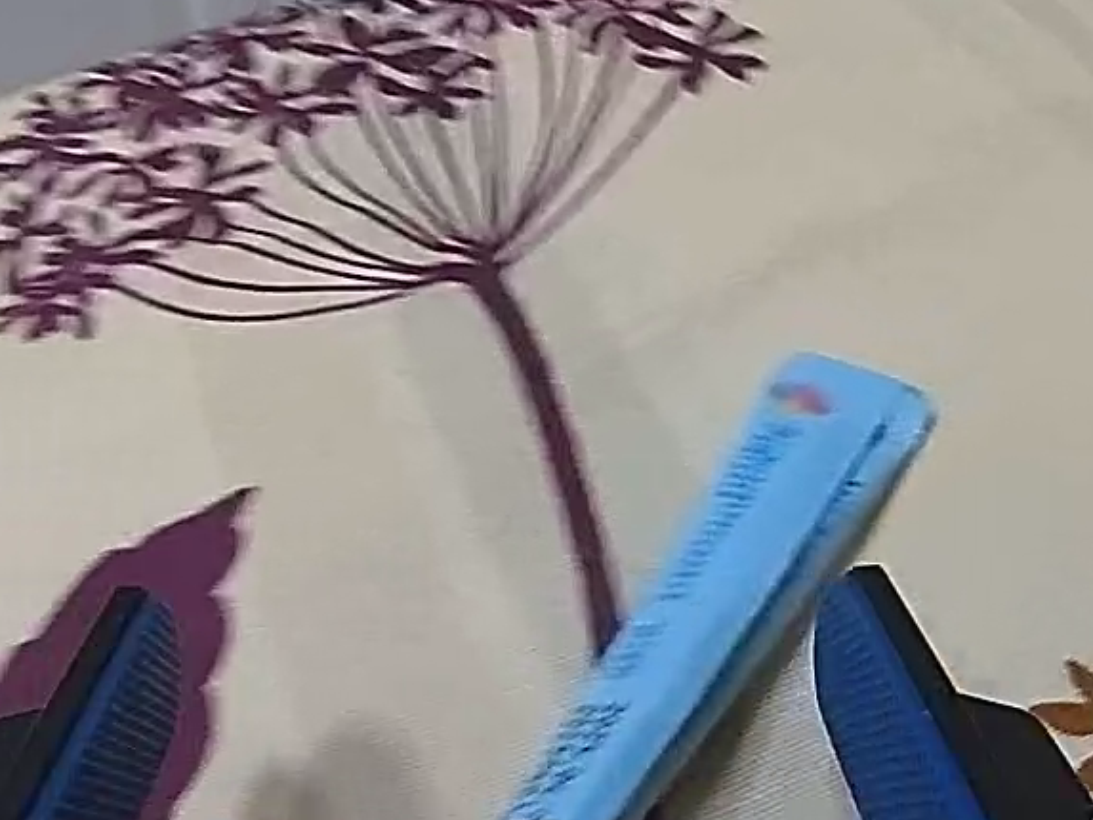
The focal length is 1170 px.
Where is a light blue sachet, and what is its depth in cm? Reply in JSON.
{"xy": [834, 437], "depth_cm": 15.3}
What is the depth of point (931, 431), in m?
0.159
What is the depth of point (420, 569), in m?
0.154
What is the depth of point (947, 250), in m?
0.183
